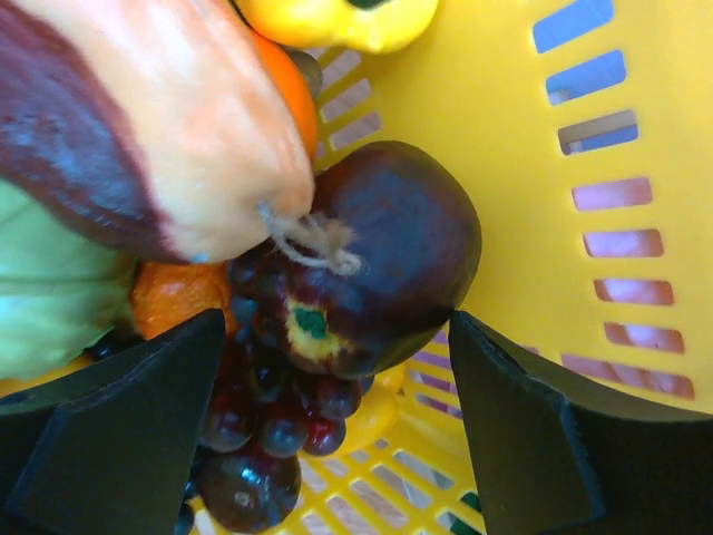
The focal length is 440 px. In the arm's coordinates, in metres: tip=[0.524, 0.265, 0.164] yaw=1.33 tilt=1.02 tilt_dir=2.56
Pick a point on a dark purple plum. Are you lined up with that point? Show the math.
Dark purple plum: pixel (390, 245)
Going straight down, the gripper lands at: (334, 321)
Offset right in the image ≈ 0.002 m
Offset up in the image ≈ 0.023 m
Image right, in the arm's axes = (cos(yaw), sin(yaw)) = (cos(1.33), sin(1.33)) = (0.238, 0.971)
Image up, in the arm's axes = (-sin(yaw), cos(yaw)) = (-0.971, 0.238)
Move = offset right × image right + offset up × image up = 0.002 × (0.238, 0.971) + 0.023 × (-0.971, 0.238) = (-0.022, 0.007) m
New position = tip + move = (0.524, 0.265) + (-0.022, 0.007) = (0.502, 0.272) m
Distance to move = √((-0.022)² + 0.007²) = 0.023 m
Lined up (within 0.02 m)? 0.023 ≥ 0.02, so no
